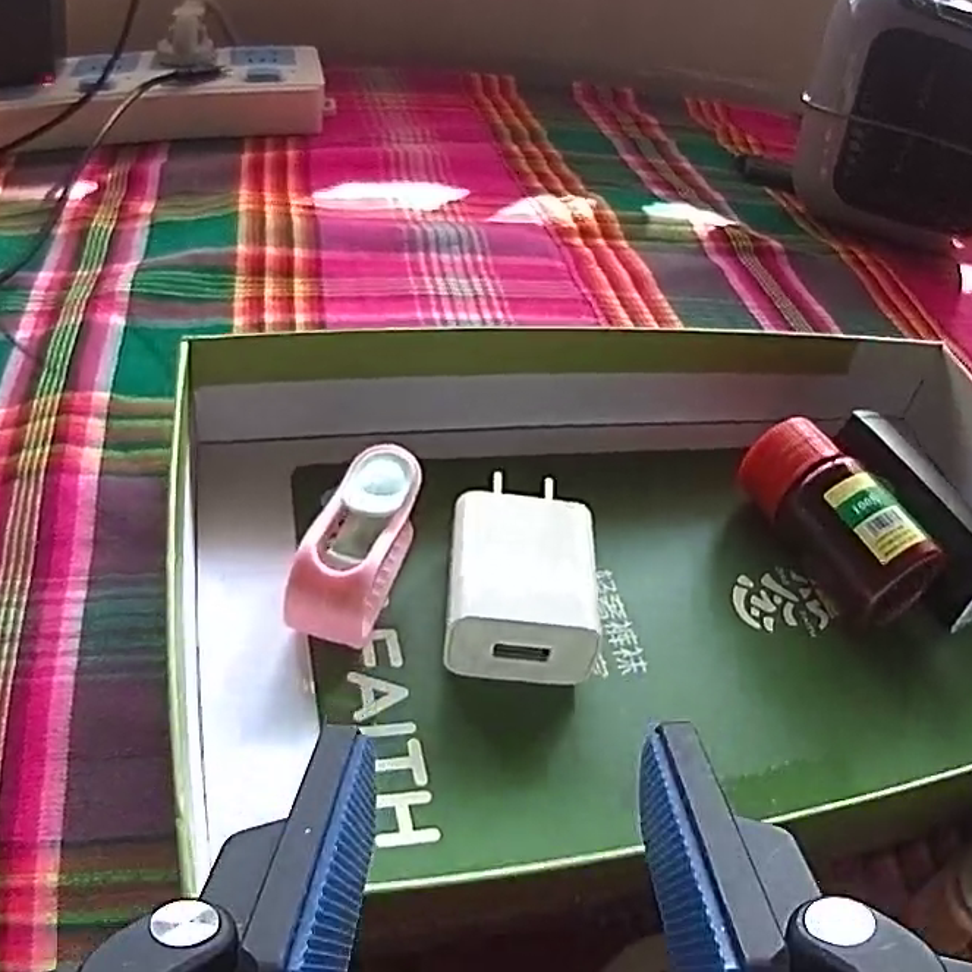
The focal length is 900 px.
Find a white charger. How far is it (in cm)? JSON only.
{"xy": [522, 595], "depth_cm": 19.0}
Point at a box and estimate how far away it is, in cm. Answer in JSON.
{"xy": [833, 735], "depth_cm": 20.0}
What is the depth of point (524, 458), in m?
0.251
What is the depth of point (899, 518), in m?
0.211
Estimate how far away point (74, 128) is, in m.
0.360
